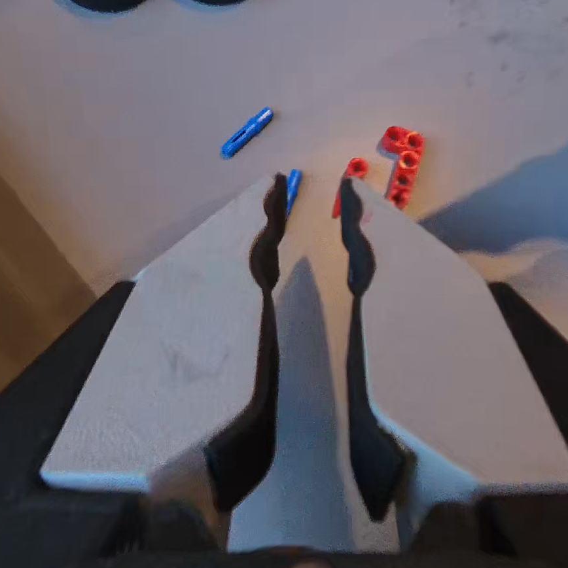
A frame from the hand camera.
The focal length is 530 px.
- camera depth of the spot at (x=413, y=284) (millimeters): 93
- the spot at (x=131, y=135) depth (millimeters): 195
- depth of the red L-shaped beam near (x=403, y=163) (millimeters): 189
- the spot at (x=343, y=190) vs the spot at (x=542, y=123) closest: spot at (x=343, y=190)
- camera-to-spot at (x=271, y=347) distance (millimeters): 89
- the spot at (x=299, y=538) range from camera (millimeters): 175
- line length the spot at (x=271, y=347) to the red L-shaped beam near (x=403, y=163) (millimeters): 123
